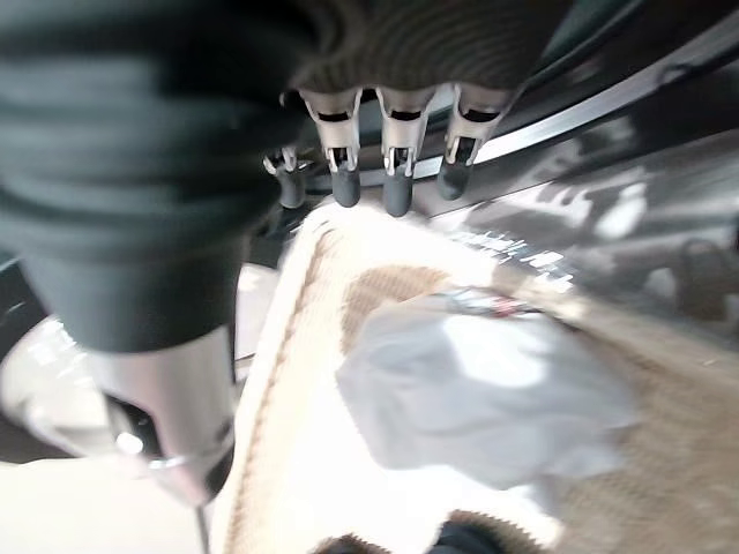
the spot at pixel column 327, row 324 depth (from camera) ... 12.2 in
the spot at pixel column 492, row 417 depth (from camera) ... 8.7 in
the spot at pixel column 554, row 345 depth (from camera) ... 8.3 in
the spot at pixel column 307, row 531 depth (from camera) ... 14.0 in
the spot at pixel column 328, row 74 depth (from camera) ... 2.7 in
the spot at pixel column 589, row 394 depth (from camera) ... 8.1 in
